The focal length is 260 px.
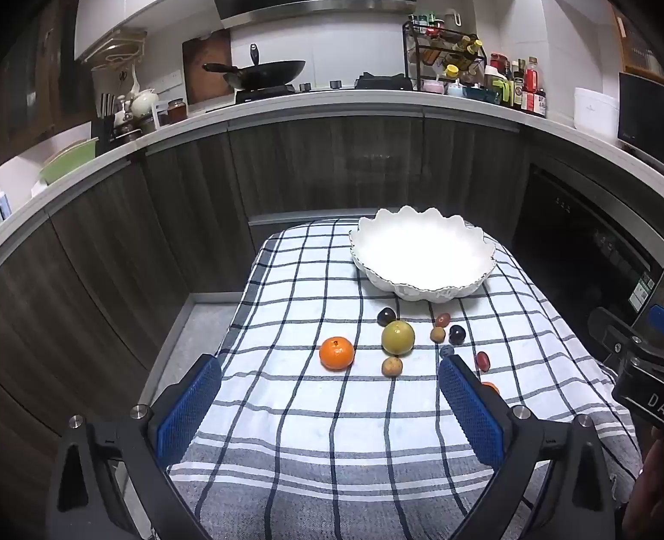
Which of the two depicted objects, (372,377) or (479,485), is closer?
(479,485)

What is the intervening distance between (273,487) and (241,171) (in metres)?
0.82

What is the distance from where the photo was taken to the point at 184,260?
988 millimetres

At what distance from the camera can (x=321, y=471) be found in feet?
0.75

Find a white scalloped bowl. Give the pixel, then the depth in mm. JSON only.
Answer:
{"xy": [421, 256], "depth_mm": 537}

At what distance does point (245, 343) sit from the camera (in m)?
0.38

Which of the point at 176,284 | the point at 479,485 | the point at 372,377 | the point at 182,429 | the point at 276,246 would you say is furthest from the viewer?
the point at 176,284

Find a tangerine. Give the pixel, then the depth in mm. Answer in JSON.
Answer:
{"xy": [336, 352], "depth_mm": 333}

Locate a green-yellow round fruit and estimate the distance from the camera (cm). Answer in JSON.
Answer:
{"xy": [397, 337], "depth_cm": 33.9}

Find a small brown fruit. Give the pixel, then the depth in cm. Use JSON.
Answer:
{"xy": [392, 367], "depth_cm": 32.0}

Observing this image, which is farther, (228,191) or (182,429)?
(228,191)

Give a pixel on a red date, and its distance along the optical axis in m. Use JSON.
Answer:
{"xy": [483, 360], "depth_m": 0.312}

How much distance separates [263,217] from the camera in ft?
2.89

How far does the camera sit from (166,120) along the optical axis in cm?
99.2

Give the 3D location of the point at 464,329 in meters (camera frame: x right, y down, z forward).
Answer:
(0.202, 0.088, 0.358)

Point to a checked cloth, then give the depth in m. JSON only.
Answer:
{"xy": [315, 423], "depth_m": 0.278}

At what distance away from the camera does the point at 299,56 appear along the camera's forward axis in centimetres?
94.7

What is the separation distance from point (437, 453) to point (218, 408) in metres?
0.27

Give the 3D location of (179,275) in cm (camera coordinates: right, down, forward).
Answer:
(-67.0, 1.7, 102.4)

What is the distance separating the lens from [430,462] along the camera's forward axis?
22.1 centimetres

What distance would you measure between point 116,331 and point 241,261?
0.55m

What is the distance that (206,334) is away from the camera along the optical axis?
1.02 meters

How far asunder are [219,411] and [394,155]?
0.78 meters
